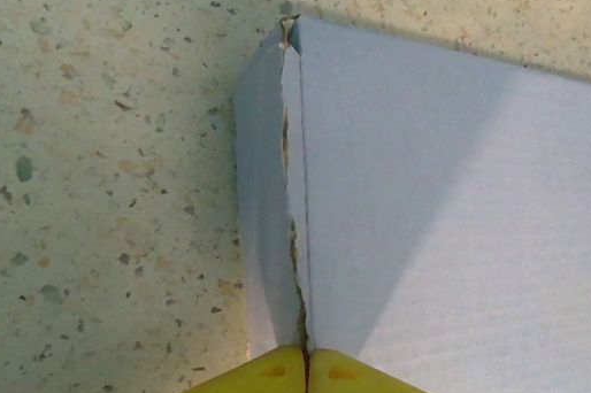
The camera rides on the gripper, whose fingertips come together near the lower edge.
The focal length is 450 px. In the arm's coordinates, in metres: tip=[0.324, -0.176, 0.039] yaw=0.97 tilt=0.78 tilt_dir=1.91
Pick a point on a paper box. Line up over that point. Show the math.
Paper box: pixel (458, 212)
Where the gripper would land: (253, 354)
Error right in the picture ≈ 0.042 m
Error up in the picture ≈ 0.037 m
Picture right, in the arm's axes = (cos(yaw), sin(yaw)) = (cos(0.97), sin(0.97)) = (0.565, 0.825)
Picture up, in the arm's axes = (-sin(yaw), cos(yaw)) = (-0.825, 0.565)
Move = error right · picture right + error up · picture up = 0.042 · (0.565, 0.825) + 0.037 · (-0.825, 0.565) = (-0.007, 0.056) m
New position = tip + move = (0.324, -0.176) + (-0.007, 0.056) = (0.317, -0.120) m
Distance to move = √((-0.007)² + 0.056²) = 0.056 m
Lined up to begin with (within 0.02 m)? 0.056 ≥ 0.02, so no
